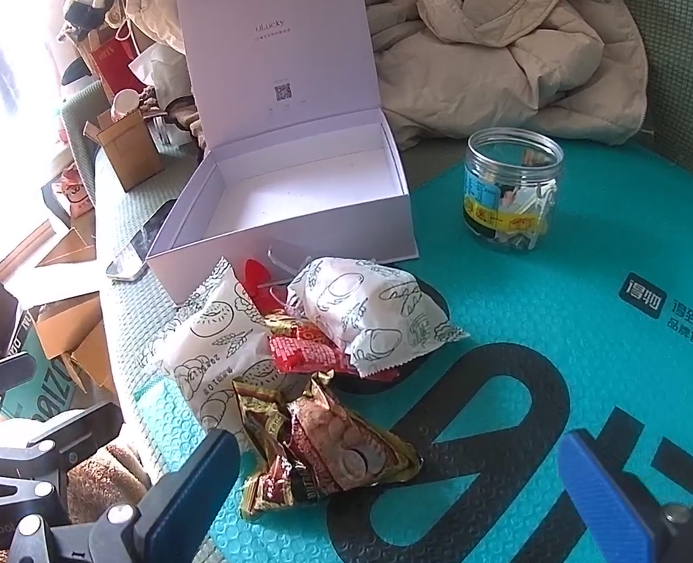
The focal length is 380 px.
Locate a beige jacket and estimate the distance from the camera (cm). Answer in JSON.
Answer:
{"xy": [495, 35], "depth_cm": 38.3}

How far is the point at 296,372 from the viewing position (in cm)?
19.4

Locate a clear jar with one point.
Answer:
[513,190]

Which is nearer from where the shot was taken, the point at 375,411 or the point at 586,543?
the point at 586,543

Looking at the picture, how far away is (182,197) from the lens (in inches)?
14.53

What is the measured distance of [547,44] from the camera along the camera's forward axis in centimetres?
35.8

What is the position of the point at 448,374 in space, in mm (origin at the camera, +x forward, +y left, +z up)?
(227, -64, -58)

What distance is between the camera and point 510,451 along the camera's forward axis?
0.598 ft

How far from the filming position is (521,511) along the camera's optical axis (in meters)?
0.157

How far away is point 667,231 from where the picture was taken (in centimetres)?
27.4

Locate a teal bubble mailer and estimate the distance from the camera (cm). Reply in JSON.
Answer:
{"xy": [649, 264], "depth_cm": 25.2}

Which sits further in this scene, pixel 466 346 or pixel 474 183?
pixel 474 183

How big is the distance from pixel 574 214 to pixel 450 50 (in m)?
0.256

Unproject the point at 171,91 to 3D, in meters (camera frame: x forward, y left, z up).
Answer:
(0.571, 0.323, 0.344)

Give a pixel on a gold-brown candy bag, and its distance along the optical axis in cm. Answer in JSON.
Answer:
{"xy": [322, 450], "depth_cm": 16.4}

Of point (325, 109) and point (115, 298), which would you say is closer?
point (115, 298)

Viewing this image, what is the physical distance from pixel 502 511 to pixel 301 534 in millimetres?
110

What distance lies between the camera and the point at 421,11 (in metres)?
0.396

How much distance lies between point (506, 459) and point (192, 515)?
0.170 metres

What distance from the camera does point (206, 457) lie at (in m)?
0.090

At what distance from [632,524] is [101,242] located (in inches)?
24.37
